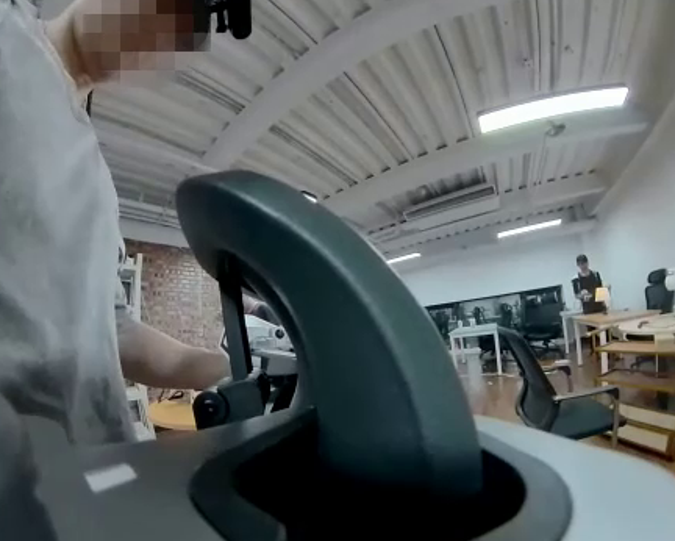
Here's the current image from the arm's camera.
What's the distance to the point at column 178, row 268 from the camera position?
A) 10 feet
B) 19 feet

A) 10 feet

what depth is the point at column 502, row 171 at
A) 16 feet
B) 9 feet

B) 9 feet

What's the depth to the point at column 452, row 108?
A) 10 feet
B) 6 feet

B) 6 feet

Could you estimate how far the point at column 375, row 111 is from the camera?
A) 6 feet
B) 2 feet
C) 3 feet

A) 6 feet

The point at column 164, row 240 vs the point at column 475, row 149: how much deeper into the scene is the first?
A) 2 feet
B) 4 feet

A) 2 feet

